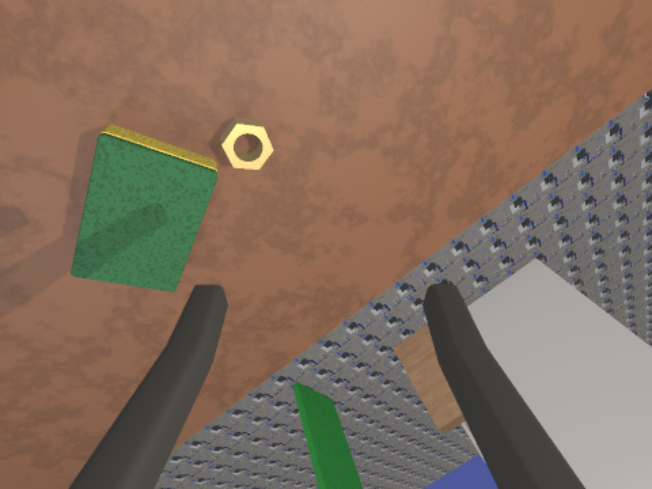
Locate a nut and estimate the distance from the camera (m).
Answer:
(251, 156), 0.261 m

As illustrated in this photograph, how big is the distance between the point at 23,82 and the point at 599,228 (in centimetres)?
259.0

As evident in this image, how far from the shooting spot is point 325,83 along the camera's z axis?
0.839 feet

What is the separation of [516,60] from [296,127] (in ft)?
0.635

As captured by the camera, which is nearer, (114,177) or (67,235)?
(114,177)

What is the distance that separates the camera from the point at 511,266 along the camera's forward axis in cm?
202.8

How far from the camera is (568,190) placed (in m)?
1.798

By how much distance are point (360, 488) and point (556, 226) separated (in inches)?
69.62

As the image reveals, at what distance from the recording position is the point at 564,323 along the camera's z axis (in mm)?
1775

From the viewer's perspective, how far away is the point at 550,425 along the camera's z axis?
5.199 feet

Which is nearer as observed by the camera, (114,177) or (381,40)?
(114,177)

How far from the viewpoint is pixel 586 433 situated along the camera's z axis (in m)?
1.503

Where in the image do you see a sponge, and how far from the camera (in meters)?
[141,211], 0.241 meters

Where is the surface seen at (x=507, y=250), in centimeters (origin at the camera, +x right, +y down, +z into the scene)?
(99.6, 3.1, 193.0)

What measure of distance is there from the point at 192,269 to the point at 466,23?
0.299 meters

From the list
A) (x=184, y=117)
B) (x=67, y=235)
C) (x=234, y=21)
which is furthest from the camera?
(x=67, y=235)

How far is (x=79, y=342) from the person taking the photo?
0.321 m

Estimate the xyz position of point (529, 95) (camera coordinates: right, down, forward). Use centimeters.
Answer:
(18.2, -13.4, 31.5)

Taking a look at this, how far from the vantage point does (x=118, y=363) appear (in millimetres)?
349
